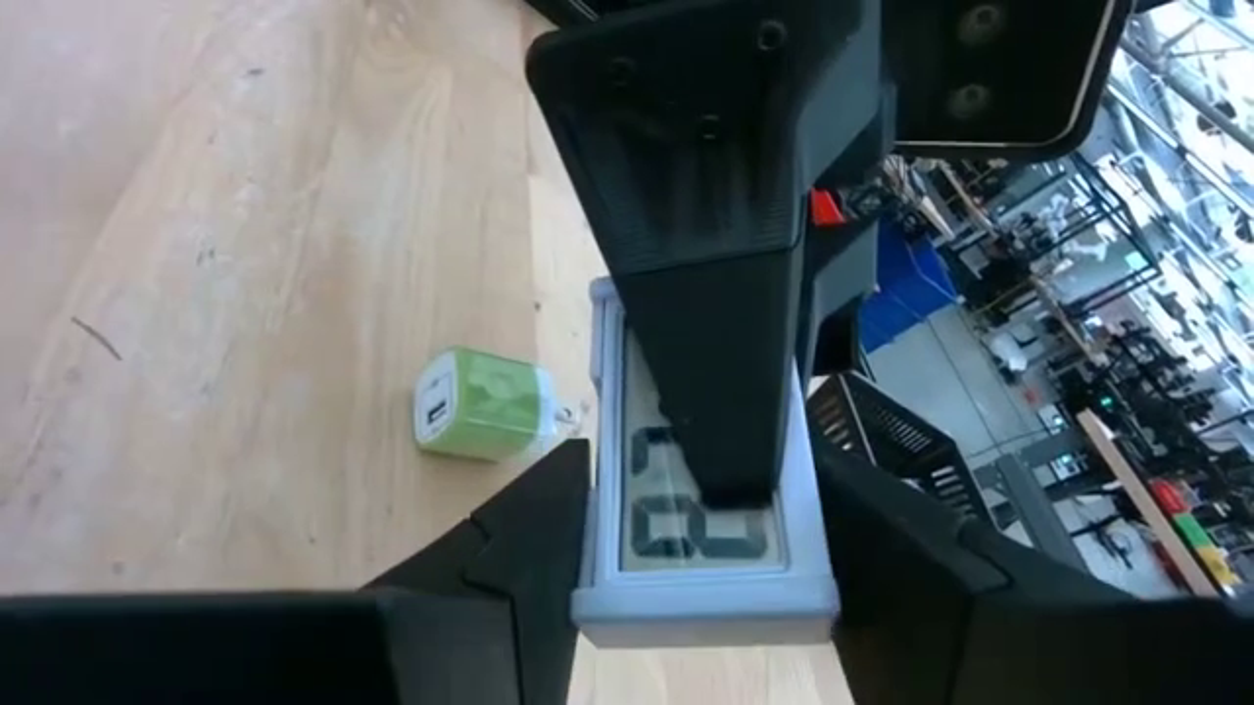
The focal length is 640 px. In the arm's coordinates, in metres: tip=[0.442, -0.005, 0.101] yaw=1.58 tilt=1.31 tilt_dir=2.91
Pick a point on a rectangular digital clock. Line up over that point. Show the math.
Rectangular digital clock: at (702, 576)
Going straight down, the gripper lands at: (413, 657)
Gap right in the picture: about -0.004 m
Gap up in the picture: about -0.025 m, ignoring height (the point only appears above the landing spot because of the viewpoint)
Picture right, in the arm's axes = (cos(yaw), sin(yaw)) = (cos(1.58), sin(1.58)) = (-0.009, 1.000)
Picture up, in the arm's axes = (-sin(yaw), cos(yaw)) = (-1.000, -0.009)
Move = gap right * picture right + gap up * picture up = -0.004 * (-0.009, 1.000) + (-0.025) * (-1.000, -0.009) = (0.025, -0.004) m
Goal = tip + move = (0.442, -0.005) + (0.025, -0.004) = (0.467, -0.009) m
Length of the move = sqrt(0.025^2 + (-0.004)^2) = 0.025 m
Lined up to begin with (within 0.02 m)? 0.025 >= 0.02, so no
